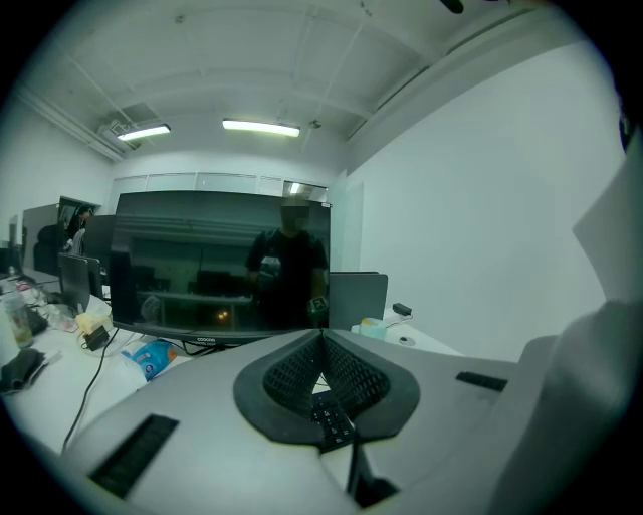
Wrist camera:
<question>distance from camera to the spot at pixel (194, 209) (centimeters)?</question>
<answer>31.7 centimeters.</answer>
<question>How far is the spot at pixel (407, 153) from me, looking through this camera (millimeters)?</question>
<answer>1586 millimeters.</answer>
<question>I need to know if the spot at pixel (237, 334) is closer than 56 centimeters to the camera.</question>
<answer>Yes.</answer>
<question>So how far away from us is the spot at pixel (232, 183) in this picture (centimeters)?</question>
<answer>277.3 centimeters.</answer>
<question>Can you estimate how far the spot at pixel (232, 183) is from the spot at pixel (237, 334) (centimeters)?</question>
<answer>342.7 centimeters.</answer>
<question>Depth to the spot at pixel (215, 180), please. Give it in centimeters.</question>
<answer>263.7 centimeters.</answer>
